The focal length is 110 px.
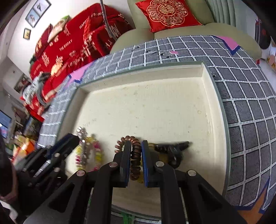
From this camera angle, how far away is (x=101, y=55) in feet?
2.28

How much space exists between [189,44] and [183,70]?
0.498ft

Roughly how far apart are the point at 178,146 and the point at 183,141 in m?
0.01

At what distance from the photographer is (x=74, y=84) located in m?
0.34

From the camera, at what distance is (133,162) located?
0.11 metres

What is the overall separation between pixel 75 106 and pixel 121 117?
14.0 cm

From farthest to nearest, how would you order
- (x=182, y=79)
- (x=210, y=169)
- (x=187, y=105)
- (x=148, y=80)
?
(x=148, y=80) > (x=182, y=79) > (x=187, y=105) > (x=210, y=169)

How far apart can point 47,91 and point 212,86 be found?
171.1 cm

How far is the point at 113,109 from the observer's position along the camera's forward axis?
19.2 cm

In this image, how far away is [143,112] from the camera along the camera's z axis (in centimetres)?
16.5

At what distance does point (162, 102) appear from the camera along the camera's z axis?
6.33 inches

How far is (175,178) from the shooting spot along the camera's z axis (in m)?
0.06

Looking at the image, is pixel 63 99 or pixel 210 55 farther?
pixel 63 99

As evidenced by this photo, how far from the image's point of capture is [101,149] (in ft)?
0.53

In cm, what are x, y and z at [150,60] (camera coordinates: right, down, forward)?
(3.7, -13.8, 22.6)

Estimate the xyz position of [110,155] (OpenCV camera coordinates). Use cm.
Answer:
(-3.7, 5.8, 15.1)

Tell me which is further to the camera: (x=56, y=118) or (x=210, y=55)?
(x=56, y=118)
